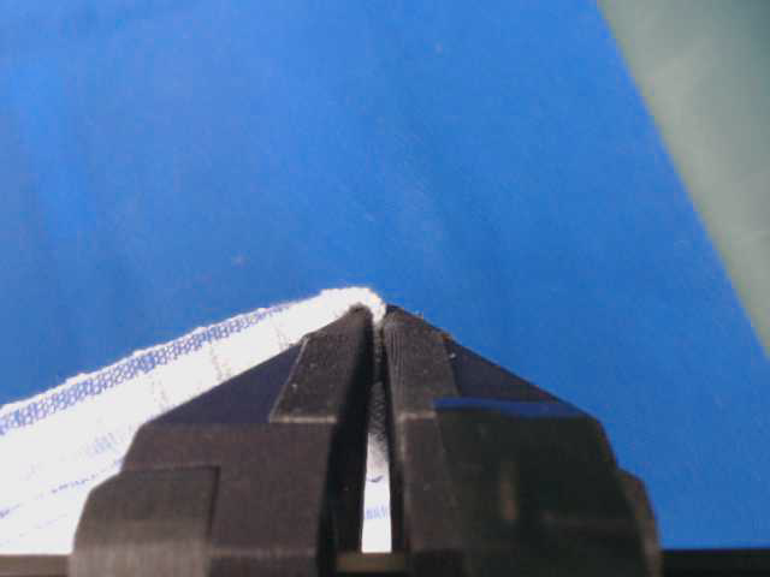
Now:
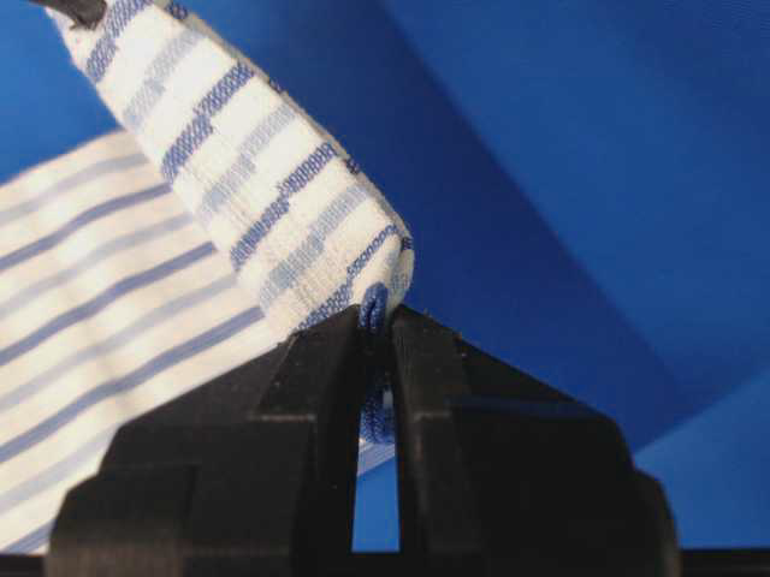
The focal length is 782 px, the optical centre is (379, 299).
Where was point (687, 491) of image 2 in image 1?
out of view
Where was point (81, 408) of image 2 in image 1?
out of view
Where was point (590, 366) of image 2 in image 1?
out of view
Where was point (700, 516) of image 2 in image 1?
out of view
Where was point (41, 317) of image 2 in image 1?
out of view
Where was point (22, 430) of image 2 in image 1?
out of view
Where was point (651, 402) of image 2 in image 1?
out of view
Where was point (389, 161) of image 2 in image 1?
hidden
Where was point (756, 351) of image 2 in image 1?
out of view
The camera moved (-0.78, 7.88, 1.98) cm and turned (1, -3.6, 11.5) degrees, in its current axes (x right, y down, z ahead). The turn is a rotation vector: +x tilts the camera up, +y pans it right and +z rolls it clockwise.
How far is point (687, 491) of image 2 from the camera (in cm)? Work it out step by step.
Same point in image 1: out of view, so can't triangulate
Depth by eye ≈ 21.7 cm
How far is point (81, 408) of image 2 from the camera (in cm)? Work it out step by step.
Same point in image 1: out of view, so can't triangulate
Depth by eye ≈ 23.5 cm
